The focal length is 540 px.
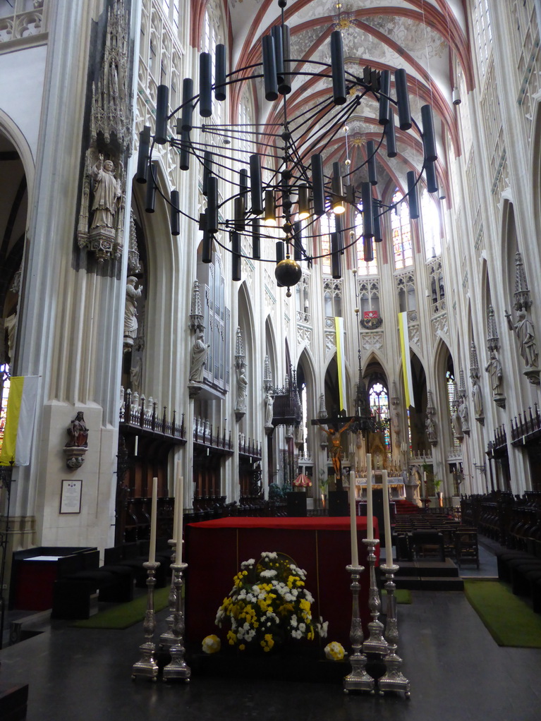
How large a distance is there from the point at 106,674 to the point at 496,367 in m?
15.0

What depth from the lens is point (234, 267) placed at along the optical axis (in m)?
8.02

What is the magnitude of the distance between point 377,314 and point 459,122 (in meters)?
12.0

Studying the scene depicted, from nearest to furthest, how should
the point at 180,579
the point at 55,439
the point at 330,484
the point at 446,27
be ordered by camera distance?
the point at 180,579 → the point at 55,439 → the point at 446,27 → the point at 330,484

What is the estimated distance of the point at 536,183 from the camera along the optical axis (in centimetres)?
1256

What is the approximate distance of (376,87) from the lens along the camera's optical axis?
5.74m

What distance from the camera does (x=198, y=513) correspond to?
13.0 meters

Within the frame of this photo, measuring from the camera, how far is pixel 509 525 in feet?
39.7

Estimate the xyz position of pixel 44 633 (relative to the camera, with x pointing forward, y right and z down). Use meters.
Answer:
(5.61, -2.34, 2.83)

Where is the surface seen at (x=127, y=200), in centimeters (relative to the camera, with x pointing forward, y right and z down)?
(1071, -284, -318)

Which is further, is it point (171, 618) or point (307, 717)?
point (171, 618)

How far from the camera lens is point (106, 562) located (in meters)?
8.31

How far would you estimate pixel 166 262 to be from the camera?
14.5 metres

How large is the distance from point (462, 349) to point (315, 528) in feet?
76.0

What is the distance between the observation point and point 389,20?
23.9 m

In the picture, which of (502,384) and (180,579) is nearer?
(180,579)

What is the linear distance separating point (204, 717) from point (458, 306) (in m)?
25.1

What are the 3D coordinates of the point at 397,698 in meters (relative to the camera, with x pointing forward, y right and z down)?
(3.51, 0.83, 2.20)

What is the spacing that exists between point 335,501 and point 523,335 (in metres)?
6.39

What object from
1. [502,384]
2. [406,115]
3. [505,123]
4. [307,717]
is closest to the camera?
[307,717]

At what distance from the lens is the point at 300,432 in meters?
29.4

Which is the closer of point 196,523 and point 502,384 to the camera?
point 196,523

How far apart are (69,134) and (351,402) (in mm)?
24645
